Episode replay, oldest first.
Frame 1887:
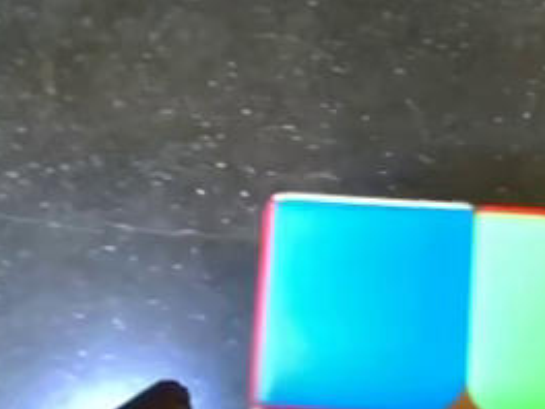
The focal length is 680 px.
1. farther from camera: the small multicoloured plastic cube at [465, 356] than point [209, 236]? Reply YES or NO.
NO
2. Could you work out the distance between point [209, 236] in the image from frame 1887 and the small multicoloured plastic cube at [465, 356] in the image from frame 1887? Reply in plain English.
It comes to 6.9 cm.
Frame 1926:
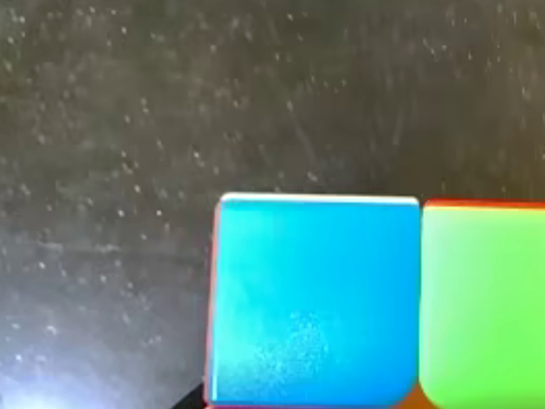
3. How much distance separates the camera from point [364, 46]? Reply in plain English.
Its depth is about 16.4 cm.
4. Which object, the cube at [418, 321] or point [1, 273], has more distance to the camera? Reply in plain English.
The more distant is point [1, 273].
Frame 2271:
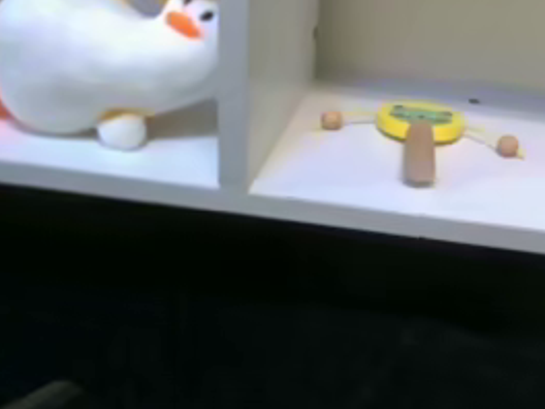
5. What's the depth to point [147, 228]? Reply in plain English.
About 46.4 cm from the camera.
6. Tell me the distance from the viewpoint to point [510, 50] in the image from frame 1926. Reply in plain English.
It's about 16.2 cm away.
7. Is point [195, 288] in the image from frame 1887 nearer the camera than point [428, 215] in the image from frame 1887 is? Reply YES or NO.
NO
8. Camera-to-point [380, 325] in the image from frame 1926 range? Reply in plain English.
It's about 7.7 cm away.
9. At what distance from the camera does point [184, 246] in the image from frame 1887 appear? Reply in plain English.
I'd say 13.4 cm.
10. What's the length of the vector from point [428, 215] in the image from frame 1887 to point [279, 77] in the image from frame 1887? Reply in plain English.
It's about 6.6 cm.
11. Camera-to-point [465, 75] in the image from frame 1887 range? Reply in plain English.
Looks like 12.9 cm.
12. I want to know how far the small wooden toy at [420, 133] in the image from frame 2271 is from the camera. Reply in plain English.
Close to 35.3 cm.
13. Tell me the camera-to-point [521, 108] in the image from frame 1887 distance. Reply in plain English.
12.6 cm, roughly.
